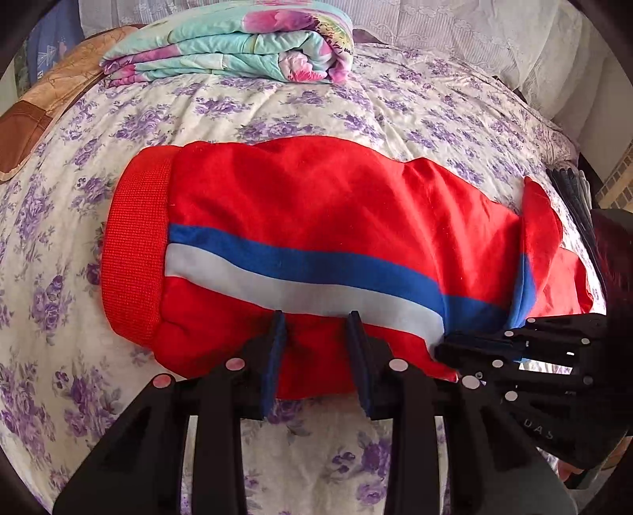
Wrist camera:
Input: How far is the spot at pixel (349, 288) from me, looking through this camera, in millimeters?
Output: Close to 122 mm.
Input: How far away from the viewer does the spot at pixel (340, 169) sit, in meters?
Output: It's about 0.141 m away.
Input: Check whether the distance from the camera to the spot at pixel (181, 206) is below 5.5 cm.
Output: no
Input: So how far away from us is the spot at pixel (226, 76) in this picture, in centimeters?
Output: 25.9 cm, roughly.
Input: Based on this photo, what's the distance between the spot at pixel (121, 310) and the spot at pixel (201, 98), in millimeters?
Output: I get 251 mm.
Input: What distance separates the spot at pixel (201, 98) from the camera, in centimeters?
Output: About 21.3 cm.
